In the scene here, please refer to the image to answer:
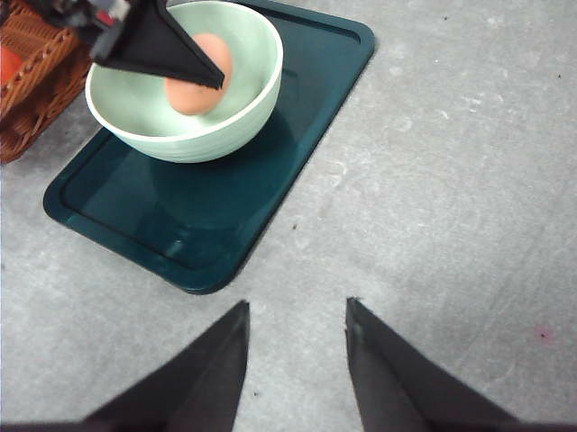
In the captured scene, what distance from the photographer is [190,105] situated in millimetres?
287

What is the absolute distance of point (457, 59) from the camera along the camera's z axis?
1.098ft

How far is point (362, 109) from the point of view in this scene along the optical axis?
32.0 cm

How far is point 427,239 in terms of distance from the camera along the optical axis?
0.263 metres

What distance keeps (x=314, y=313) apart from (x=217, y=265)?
68 millimetres

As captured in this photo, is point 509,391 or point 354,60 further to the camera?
point 354,60

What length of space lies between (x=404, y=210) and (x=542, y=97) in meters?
0.144

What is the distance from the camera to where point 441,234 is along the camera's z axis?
26.4 centimetres

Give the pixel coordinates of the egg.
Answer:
(191,97)

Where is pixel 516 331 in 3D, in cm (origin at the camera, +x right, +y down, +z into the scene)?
(12.4, 6.6, 23.1)

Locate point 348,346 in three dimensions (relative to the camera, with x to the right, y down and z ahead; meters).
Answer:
(0.015, 0.037, 0.114)

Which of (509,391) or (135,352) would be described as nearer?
(509,391)

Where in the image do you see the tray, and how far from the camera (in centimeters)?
(270,180), 29.2 centimeters

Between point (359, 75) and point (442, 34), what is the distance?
0.084 meters

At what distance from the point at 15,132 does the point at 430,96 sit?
322 millimetres

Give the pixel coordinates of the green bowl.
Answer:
[206,126]

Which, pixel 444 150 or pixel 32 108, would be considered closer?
pixel 444 150

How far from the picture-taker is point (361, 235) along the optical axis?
269 mm

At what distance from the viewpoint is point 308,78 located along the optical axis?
1.106 ft

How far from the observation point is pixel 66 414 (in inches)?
9.19
